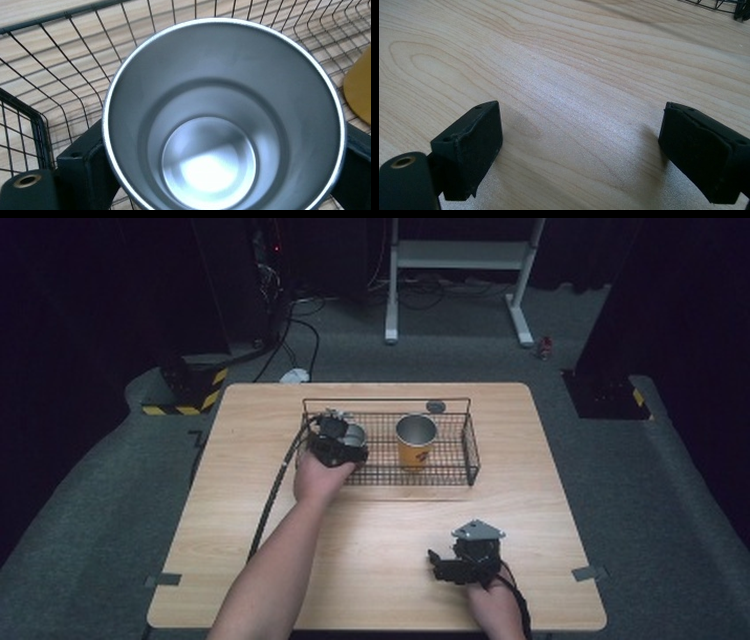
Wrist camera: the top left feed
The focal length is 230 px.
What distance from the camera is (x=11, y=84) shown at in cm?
17.9

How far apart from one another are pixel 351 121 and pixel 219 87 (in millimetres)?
119

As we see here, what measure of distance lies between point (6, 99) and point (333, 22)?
0.830 ft

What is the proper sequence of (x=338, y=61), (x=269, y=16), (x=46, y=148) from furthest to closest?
(x=269, y=16)
(x=338, y=61)
(x=46, y=148)

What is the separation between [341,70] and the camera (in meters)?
0.175

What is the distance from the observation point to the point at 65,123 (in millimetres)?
162

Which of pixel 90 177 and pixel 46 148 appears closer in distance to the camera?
pixel 90 177

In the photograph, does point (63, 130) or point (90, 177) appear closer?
point (90, 177)

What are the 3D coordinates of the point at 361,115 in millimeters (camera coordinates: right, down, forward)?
(122, 7, 152)

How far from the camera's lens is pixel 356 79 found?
149mm

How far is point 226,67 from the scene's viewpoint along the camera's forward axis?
0.095m

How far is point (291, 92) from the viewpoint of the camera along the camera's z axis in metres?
0.084

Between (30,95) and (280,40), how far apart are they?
17.8 centimetres

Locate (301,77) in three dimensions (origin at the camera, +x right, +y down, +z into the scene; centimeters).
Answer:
(4.1, -1.0, 7.9)

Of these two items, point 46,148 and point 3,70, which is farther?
point 3,70

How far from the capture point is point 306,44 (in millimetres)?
187

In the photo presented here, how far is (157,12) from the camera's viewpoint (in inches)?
8.11

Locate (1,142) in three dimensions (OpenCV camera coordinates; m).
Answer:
(-0.127, 0.026, 0.159)

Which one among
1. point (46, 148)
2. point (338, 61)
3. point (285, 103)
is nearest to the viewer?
point (285, 103)

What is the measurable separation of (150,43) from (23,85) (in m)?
0.153

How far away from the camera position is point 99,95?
17.0 centimetres

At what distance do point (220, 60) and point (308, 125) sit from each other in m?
0.042
